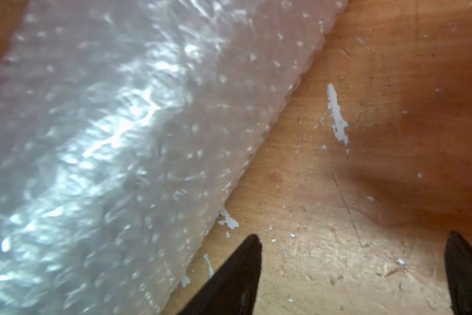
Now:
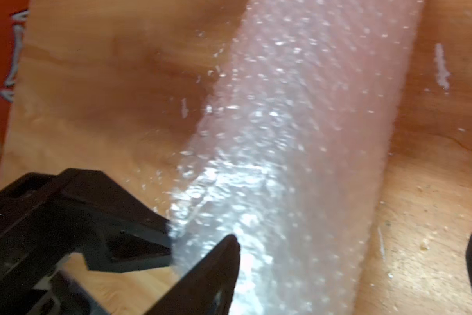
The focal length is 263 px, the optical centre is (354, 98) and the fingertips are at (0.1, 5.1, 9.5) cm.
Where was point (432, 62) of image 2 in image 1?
[326, 110]
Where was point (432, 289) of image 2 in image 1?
out of view
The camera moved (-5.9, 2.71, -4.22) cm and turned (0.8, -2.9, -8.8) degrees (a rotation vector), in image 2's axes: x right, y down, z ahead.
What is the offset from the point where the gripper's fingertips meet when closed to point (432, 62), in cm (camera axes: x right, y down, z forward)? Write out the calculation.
Match in image 1: (326, 110)
Lens distortion: small
Corrected for the turn = (326, 110) rotated by (-0.8, 2.9, 8.8) degrees = (338, 110)
Shift in x = 338 − 432 = -94 px
Pixels from centre = 338 − 354 = -16 px
Depth = (focal length × move right − pixels from centre × move ahead) / shift = (263 × (-5.9) − (-16) × (-4.22)) / (-94) = (-1551.7 − 67.52) / (-94) = -1619.22 / (-94) = 17.2 cm
Right of the camera ≈ 5.1 cm
Down from the camera ≈ -2.2 cm
Offset = (right, down, depth) − fingertips = (5.1, -2.2, 17.2) − (0.1, 5.1, 9.5) = (5.0, -7.3, 7.7) cm
Between the fingers? no
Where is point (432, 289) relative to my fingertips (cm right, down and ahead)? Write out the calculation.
Match in image 1: out of view, so can't triangulate
Depth by eye ≈ 15.9 cm
Right of the camera ≈ 4.7 cm
Down from the camera ≈ 10.8 cm
Offset = (right, down, depth) − fingertips = (4.7, 10.8, 15.9) − (0.1, 5.1, 9.5) = (4.6, 5.7, 6.4) cm
Between the fingers? no
